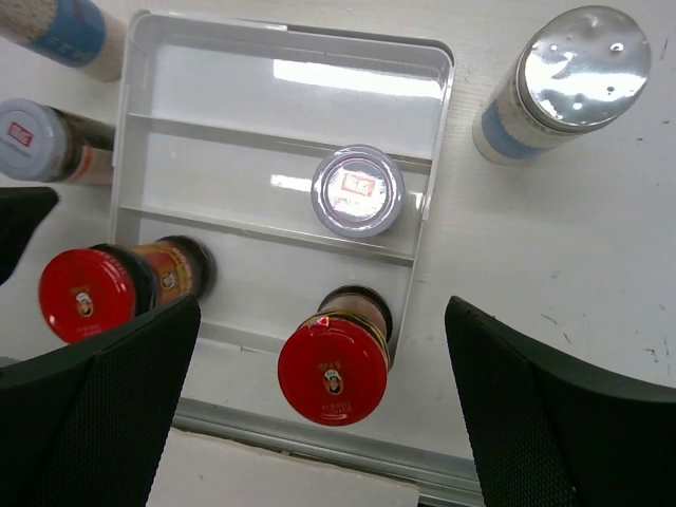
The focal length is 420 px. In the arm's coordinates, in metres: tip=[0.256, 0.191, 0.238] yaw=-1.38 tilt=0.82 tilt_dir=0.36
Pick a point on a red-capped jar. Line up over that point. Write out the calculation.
Red-capped jar: pixel (101, 285)
Spot straight below the gripper: (375, 259)
Offset right in the image ≈ -0.162 m
Offset up in the image ≈ -0.010 m
Image right, in the arm's axes = (cos(yaw), sin(yaw)) = (cos(-1.38), sin(-1.38)) = (0.190, -0.982)
Image up, in the arm's axes = (-sin(yaw), cos(yaw)) = (0.982, 0.190)
Move = offset right × image right + offset up × image up = -0.162 × (0.190, -0.982) + (-0.010) × (0.982, 0.190) = (-0.041, 0.157) m
Target = tip + move = (0.256, 0.191) + (-0.041, 0.157) = (0.215, 0.348) m
Distance to move = √((-0.041)² + 0.157²) = 0.162 m
Lined up before the move (within 0.02 m)? 0.162 ≥ 0.02, so no
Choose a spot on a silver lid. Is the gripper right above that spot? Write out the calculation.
Silver lid: pixel (583, 71)
Spot straight below the gripper: (375, 259)
Offset right in the image ≈ 0.112 m
Offset up in the image ≈ 0.105 m
Image right, in the arm's axes = (cos(yaw), sin(yaw)) = (cos(-1.38), sin(-1.38)) = (0.190, -0.982)
Image up, in the arm's axes = (-sin(yaw), cos(yaw)) = (0.982, 0.190)
Move = offset right × image right + offset up × image up = 0.112 × (0.190, -0.982) + 0.105 × (0.982, 0.190) = (0.124, -0.090) m
Target = tip + move = (0.256, 0.191) + (0.124, -0.090) = (0.380, 0.101) m
Distance to move = √(0.124² + (-0.090)²) = 0.153 m
Lined up (within 0.02 m)? 0.153 ≥ 0.02, so no
